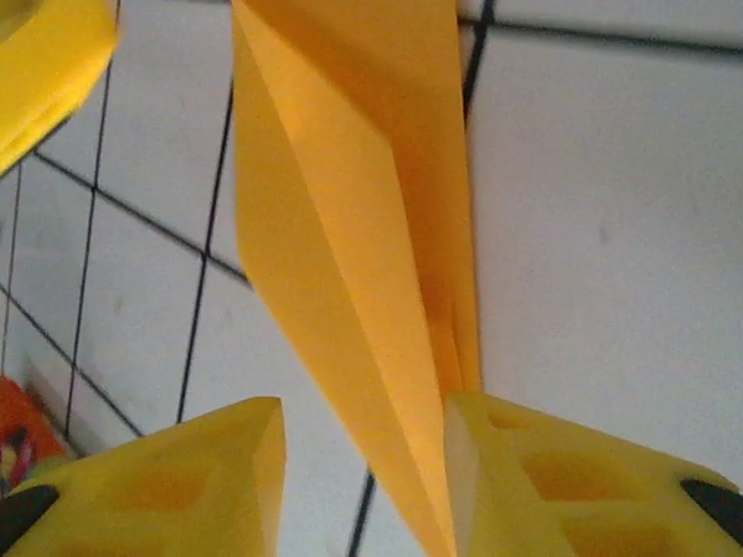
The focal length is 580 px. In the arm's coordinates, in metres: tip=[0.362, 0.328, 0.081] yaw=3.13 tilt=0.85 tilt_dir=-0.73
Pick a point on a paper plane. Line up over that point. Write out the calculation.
Paper plane: at (351, 234)
Where the gripper would land: (537, 358)
Gap right in the picture: about -0.053 m
Gap up in the picture: about 0.032 m
Picture right, in the arm's axes = (cos(yaw), sin(yaw)) = (cos(3.13), sin(3.13)) = (-1.000, 0.012)
Picture up, in the arm's axes = (-sin(yaw), cos(yaw)) = (-0.012, -1.000)
Move = gap right * picture right + gap up * picture up = -0.053 * (-1.000, 0.012) + 0.032 * (-0.012, -1.000) = (0.053, -0.033) m
New position = tip + move = (0.362, 0.328) + (0.053, -0.033) = (0.415, 0.295) m
Distance to move = sqrt(0.053^2 + (-0.033)^2) = 0.062 m
Lined up already (within 0.02 m)? 0.062 >= 0.02, so no
